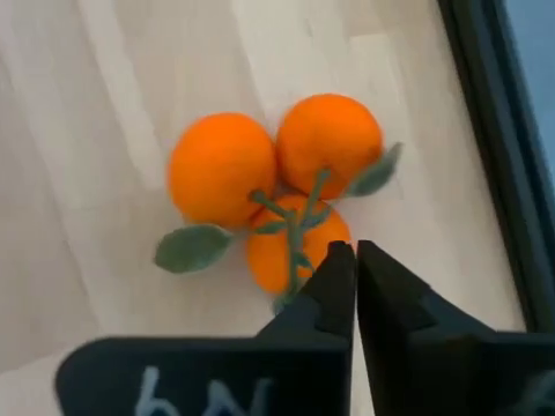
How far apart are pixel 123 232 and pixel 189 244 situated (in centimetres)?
3.7

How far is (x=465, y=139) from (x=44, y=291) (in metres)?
0.21

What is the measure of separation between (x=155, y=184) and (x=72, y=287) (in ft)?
0.18

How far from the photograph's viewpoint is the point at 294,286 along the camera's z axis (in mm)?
145

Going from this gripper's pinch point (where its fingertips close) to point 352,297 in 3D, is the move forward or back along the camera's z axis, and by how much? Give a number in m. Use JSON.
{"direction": "back", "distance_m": 0.034}

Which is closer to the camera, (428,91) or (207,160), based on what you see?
(207,160)

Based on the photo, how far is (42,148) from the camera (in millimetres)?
161

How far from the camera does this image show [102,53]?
164mm

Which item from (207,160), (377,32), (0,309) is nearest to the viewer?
(207,160)

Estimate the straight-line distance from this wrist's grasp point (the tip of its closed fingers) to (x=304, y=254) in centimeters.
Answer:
3.4

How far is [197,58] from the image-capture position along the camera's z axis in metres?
0.17

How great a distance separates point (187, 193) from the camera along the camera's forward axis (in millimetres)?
140

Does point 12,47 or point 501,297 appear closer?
point 12,47

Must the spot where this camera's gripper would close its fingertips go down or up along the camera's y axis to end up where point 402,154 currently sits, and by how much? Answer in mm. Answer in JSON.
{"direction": "up", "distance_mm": 45}

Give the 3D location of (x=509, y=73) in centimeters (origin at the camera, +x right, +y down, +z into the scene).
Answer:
(11.8, -6.8, 17.9)

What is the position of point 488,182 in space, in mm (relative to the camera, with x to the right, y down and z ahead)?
(111, -14, 187)

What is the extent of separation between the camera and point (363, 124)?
5.63 inches

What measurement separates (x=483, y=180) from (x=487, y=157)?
12mm

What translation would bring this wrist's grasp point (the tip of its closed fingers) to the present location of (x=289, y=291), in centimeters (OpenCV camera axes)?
(-1.5, 1.5, 3.9)

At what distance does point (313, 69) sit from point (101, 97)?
0.309ft

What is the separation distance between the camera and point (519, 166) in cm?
17.8

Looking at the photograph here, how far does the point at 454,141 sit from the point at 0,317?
0.22m

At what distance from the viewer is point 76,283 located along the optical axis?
162mm

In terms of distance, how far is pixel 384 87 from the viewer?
18.0 cm

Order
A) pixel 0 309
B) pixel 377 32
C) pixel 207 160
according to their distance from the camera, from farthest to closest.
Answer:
pixel 377 32 → pixel 0 309 → pixel 207 160

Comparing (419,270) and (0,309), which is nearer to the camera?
(0,309)

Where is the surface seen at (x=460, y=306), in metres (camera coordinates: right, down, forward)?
(0.095, 0.051, 0.185)
